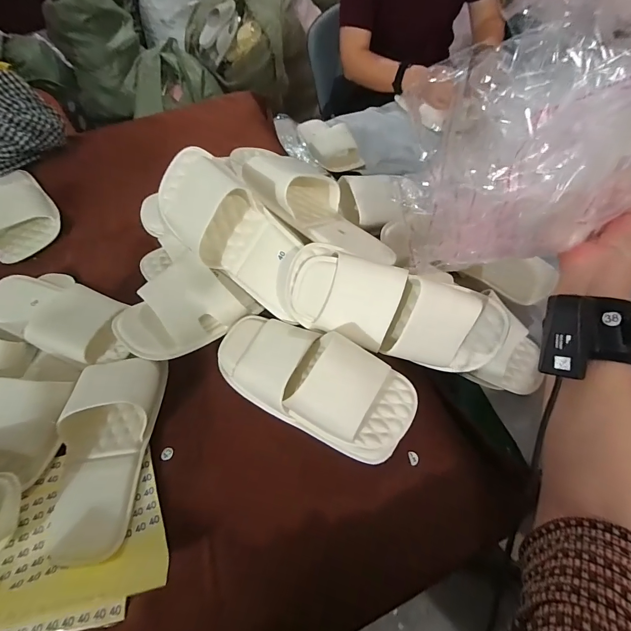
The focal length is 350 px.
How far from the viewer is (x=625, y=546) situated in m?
0.239

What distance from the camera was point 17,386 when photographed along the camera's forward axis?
15.70 inches

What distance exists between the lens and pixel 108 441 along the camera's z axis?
0.382 m

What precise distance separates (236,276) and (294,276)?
0.327ft

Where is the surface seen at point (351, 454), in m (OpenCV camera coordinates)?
(0.037, 0.143, 0.357)

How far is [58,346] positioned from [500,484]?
547mm

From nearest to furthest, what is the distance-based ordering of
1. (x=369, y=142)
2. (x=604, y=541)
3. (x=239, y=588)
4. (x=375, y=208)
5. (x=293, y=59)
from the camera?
(x=604, y=541) < (x=239, y=588) < (x=375, y=208) < (x=369, y=142) < (x=293, y=59)

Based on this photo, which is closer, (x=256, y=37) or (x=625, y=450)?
(x=625, y=450)

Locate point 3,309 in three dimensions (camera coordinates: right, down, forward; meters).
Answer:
(-0.414, -0.007, 0.459)

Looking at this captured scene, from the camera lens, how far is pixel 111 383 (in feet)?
1.333

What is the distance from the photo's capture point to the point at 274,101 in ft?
6.328

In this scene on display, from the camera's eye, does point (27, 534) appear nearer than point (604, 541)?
No

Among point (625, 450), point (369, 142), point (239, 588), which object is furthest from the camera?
point (369, 142)

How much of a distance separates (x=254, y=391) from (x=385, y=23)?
1.175 m

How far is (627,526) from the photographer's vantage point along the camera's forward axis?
25.1 centimetres

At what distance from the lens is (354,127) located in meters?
0.911

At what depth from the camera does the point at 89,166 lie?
2.205 ft

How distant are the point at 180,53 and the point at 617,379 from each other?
212.5cm

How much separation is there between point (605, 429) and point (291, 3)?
225.5 cm

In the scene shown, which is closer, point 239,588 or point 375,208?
point 239,588

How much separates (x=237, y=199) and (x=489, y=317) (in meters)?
0.326

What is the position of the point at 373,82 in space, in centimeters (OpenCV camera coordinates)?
(16.7, -67.9, 100.6)

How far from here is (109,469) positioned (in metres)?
0.363
